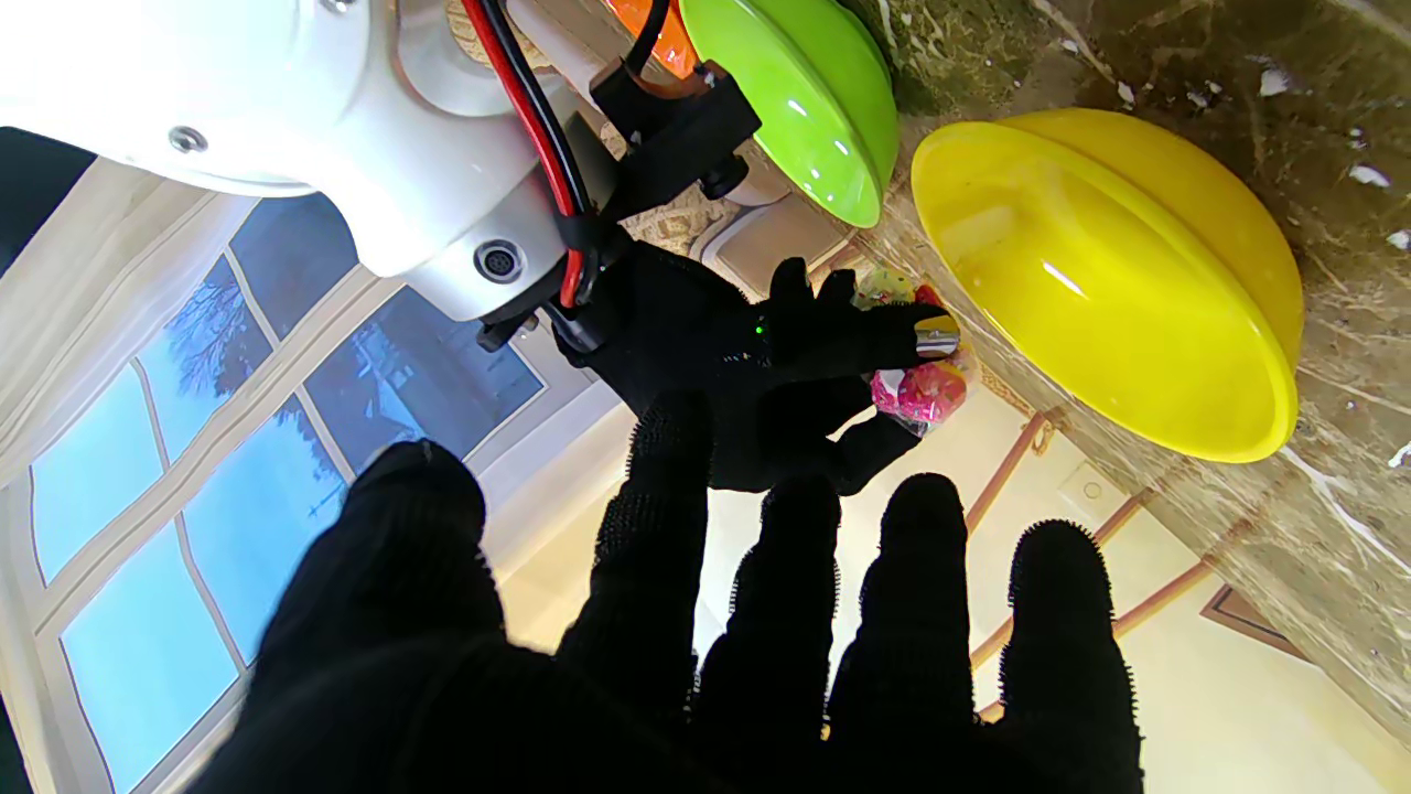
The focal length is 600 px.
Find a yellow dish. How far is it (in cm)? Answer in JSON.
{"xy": [1115, 277], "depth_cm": 23.0}
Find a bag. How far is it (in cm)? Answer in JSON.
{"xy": [933, 393], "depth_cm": 20.0}
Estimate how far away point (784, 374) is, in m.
0.188
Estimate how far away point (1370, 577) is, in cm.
27.8
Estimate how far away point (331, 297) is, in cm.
70.9
